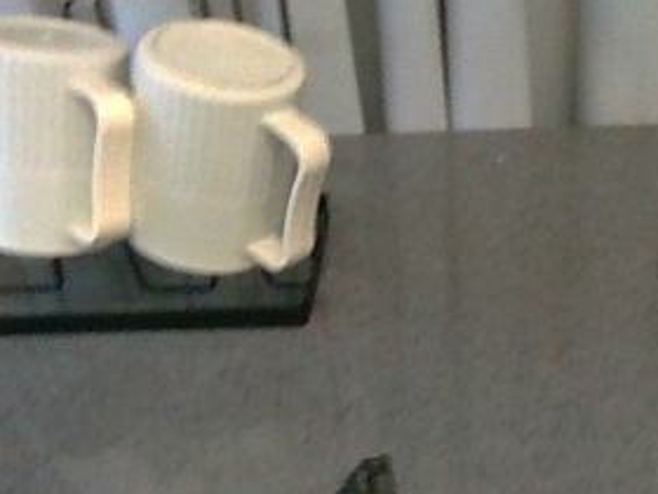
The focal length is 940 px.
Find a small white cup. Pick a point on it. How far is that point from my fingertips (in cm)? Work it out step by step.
Where the fingertips would meet: at (523, 478), depth ≈ 10.0 cm
Small white cup: at (43, 109), depth ≈ 41.8 cm
Ahead = object depth - fingertip depth = 41.8 - 10.0 = 31.8 cm
Right of the fingertips ≈ -19.0 cm
Down from the fingertips ≈ -9.4 cm
Distance = √(ahead² + right² + down²) = √(31.8² + (-19.0)² + (-9.4)²) = 38.2 cm
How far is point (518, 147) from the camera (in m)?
0.69
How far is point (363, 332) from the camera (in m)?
0.50
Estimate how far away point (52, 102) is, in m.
0.42
